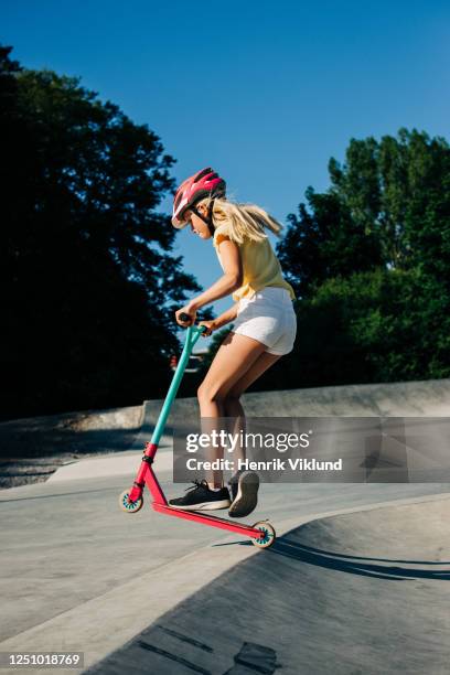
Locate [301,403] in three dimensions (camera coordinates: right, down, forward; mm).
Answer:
(1798, 1539, 17234)

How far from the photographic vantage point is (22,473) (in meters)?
11.9

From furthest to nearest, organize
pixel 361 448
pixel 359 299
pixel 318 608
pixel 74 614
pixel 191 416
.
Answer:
pixel 359 299
pixel 191 416
pixel 361 448
pixel 318 608
pixel 74 614

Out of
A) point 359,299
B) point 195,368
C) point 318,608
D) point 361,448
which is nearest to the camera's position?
point 318,608

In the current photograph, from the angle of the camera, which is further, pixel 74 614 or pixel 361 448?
pixel 361 448

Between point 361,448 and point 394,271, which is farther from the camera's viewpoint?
point 394,271

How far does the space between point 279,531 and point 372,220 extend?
53459mm

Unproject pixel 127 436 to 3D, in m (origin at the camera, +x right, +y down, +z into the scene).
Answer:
(-2.13, 2.16, 16.05)

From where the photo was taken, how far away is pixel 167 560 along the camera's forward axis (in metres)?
4.11

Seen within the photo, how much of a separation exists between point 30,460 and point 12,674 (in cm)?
1193

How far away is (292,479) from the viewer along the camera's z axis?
8844 millimetres

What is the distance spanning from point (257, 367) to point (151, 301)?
27.6 metres

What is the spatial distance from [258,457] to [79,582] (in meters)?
1.17

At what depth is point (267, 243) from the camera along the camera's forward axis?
402 centimetres

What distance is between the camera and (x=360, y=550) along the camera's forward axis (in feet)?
15.9

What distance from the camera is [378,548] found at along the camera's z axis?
5.05m

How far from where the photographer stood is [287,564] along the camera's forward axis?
384 centimetres

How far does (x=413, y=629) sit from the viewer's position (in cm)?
332

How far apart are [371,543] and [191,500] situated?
1.66 metres

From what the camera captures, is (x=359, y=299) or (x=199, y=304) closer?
(x=199, y=304)

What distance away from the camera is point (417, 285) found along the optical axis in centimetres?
3484

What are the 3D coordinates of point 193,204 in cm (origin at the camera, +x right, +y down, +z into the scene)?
(-18, -74, 411)

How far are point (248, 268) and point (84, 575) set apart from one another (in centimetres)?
182
